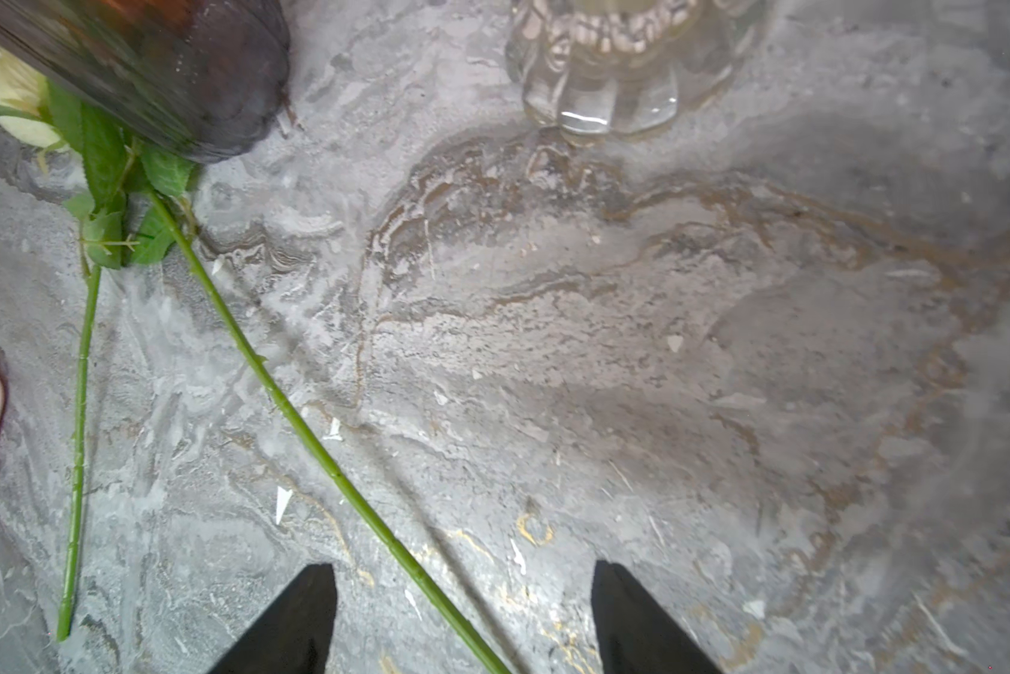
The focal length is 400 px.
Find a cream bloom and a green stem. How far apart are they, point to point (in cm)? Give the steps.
Cream bloom: pixel (16, 93), depth ≈ 24.1 cm
Green stem: pixel (96, 271), depth ≈ 25.3 cm
Offset in the image plane ≈ 10.5 cm
Depth offset = 25.3 - 24.1 = 1.2 cm
Distance = sqrt(offset in the image plane^2 + depth offset^2) = sqrt(10.5^2 + 1.2^2) = 10.6 cm
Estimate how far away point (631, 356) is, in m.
0.152
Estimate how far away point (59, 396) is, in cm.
28.9
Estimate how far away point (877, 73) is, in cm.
12.8
